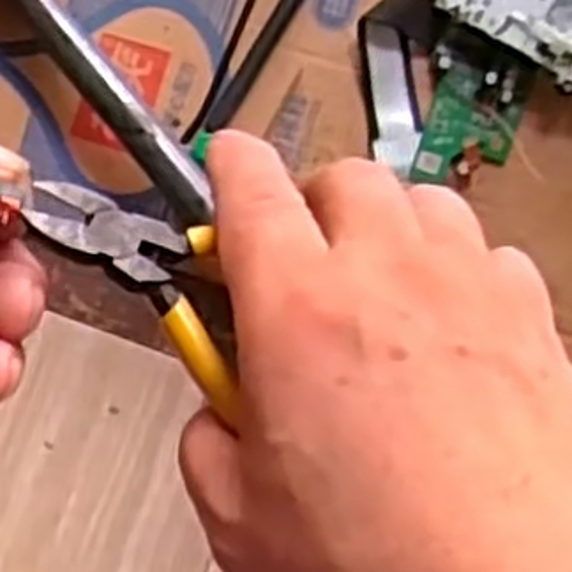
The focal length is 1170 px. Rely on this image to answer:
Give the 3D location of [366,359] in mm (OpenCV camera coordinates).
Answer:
(17, 15, 246)

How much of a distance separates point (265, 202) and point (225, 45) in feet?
1.381

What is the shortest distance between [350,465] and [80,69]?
1.508ft

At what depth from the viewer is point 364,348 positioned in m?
0.247

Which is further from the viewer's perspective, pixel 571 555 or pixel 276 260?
pixel 276 260

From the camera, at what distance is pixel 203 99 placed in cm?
67.9

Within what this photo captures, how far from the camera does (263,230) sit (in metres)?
0.272

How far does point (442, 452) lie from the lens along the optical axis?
0.240 metres

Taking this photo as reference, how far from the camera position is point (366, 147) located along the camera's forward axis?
66.9cm

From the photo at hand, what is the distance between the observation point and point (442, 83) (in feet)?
2.203

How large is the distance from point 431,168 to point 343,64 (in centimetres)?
7.8

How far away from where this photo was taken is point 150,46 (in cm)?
68.6

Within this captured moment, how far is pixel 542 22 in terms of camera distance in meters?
0.652

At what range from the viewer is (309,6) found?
681mm

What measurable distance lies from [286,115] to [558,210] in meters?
0.160

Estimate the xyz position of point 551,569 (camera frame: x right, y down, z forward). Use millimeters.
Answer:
(52, 56, 231)

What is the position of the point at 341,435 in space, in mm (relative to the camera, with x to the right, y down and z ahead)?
(11, 31, 242)

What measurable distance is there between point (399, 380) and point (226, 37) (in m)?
0.471

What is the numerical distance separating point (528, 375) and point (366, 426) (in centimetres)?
4.2
